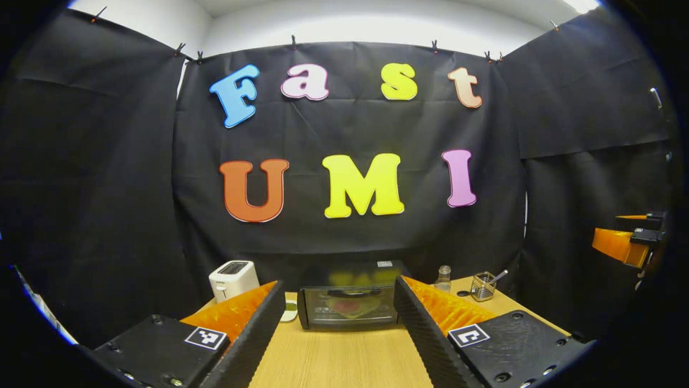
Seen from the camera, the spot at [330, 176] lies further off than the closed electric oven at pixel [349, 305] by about 0.381 m.
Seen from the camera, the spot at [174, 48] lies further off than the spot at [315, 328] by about 0.189 m.
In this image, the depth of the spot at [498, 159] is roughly 0.939 m.
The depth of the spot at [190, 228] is 0.846 m.
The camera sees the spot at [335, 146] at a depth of 0.939 m.
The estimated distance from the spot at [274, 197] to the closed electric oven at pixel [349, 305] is 0.564 m.
